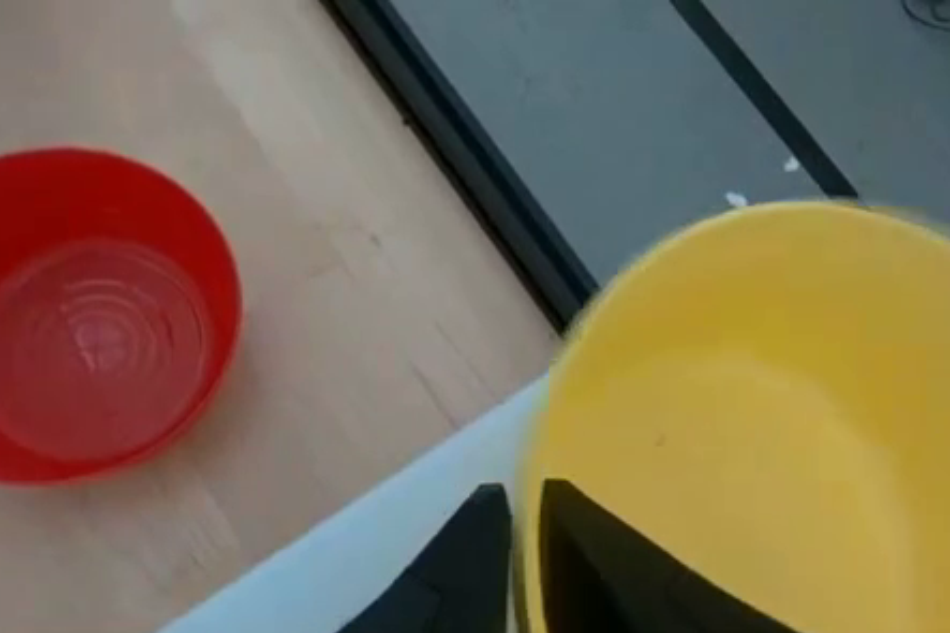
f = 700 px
- In a selfie-style mirrored version of this photo, is the red bowl at (48, 303) on the left side?
- no
- Which way should the yellow bowl at (835, 410) slide to get farther from the centre of the photo, right or left?
- right
